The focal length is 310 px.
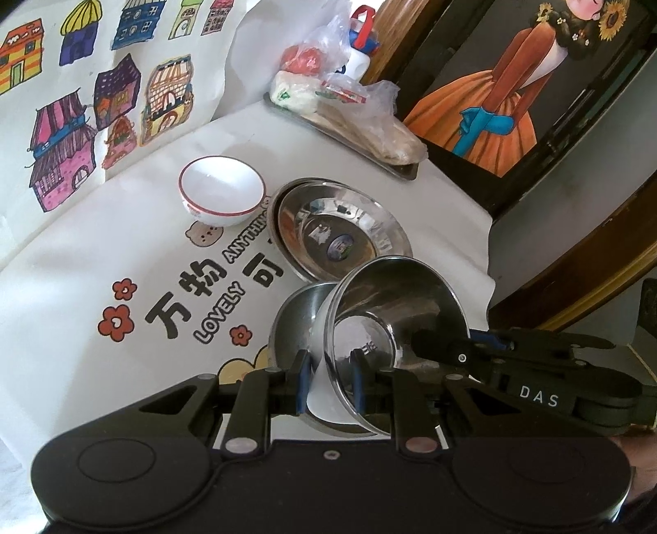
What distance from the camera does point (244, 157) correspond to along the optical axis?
0.369 meters

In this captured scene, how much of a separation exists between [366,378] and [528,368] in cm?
8.7

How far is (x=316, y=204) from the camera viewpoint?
35.0 cm

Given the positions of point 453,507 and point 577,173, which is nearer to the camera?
point 453,507

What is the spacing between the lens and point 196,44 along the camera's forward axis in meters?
0.242

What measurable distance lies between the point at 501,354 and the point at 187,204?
273 mm

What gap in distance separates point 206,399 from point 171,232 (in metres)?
0.238

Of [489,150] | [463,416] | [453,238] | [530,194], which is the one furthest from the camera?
[530,194]

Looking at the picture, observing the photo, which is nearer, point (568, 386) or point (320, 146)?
point (568, 386)

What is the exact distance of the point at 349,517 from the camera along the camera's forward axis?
41 millimetres

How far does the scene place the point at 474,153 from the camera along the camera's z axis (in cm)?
102.0

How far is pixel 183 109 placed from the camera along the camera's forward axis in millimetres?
300

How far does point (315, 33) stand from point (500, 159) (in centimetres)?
97.9

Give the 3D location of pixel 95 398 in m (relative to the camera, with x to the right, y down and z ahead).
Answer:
(-0.174, 0.085, 0.165)

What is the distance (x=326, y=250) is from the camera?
332 millimetres

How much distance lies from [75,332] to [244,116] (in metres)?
0.392

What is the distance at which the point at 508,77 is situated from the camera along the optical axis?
71.6 cm

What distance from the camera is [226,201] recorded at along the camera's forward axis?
0.310 meters

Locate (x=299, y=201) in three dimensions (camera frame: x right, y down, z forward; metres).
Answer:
(-0.035, -0.091, 0.331)

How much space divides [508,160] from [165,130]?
4.161 feet

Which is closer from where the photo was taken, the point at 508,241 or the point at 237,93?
the point at 237,93

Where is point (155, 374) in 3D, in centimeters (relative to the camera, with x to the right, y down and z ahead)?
(-13.4, 6.9, 19.9)

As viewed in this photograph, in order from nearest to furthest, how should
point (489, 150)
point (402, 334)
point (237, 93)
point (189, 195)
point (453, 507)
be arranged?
point (453, 507)
point (402, 334)
point (189, 195)
point (237, 93)
point (489, 150)
